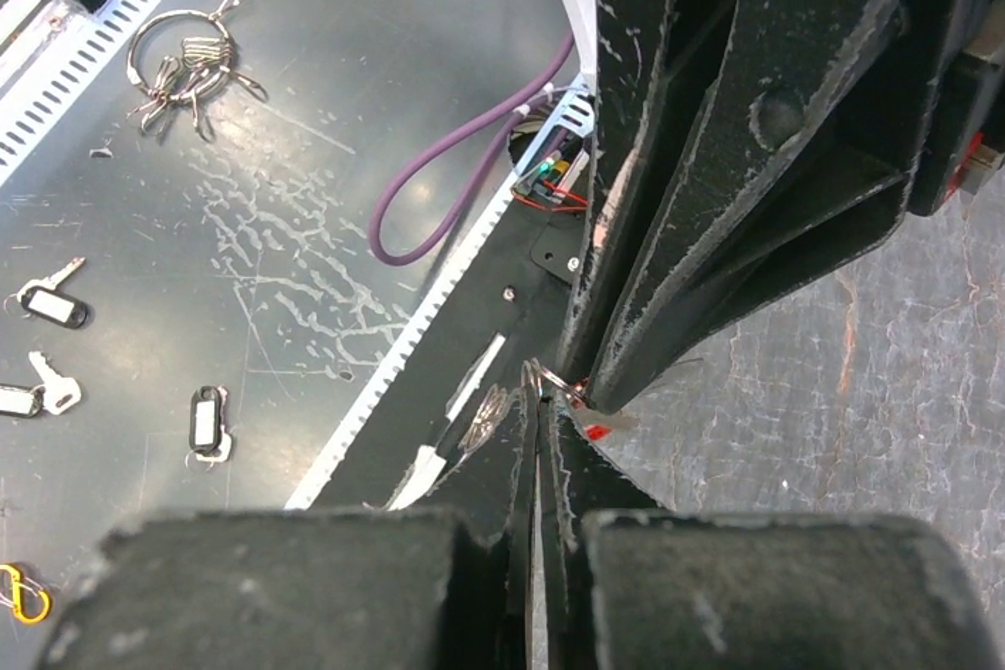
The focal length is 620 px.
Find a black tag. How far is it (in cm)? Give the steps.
Location: (50, 304)
Edges: (24, 294), (86, 319)
Apparent size = √((86 − 24)² + (319 − 294)²) = 67 px
Real size ≈ 5.0 cm
Distance = focal length × real size ÷ apparent size = 620 × 5.0 ÷ 67 = 46.3 cm
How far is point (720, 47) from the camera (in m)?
0.10
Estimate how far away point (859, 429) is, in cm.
44.1
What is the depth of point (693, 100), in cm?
10.5
